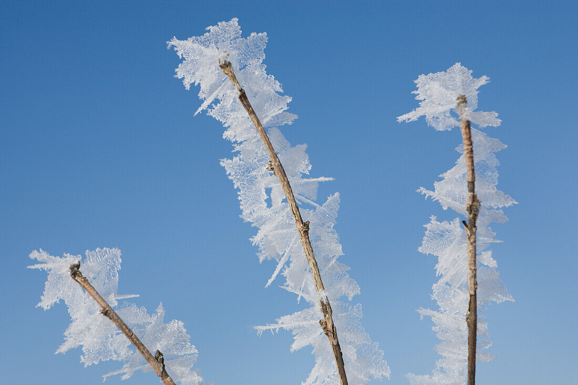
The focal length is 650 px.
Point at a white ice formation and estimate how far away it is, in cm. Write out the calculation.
Position in the image: (103, 328)
Endpoints: (30, 253), (197, 384)
Span in pixels = √((197 - 30)² + (384 - 253)²) = 212 px
True span ≈ 8.8 cm
Distance from the camera = focal length · true span / span in pixels = 650 · 8.8 / 212 = 27.0 cm
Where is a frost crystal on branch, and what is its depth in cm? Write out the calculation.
Position in the image: (453, 231)
Endpoints: (457, 63), (460, 384)
Span in pixels = √((460 - 457)² + (384 - 63)²) = 321 px
True span ≈ 12.5 cm
Distance from the camera = focal length · true span / span in pixels = 650 · 12.5 / 321 = 25.3 cm
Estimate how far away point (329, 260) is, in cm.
27.1
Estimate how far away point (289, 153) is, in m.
0.269
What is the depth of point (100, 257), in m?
0.274
